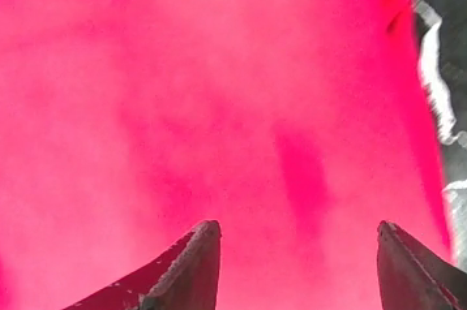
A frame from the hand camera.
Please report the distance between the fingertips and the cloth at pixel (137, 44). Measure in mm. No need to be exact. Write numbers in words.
one hundred eighteen millimetres
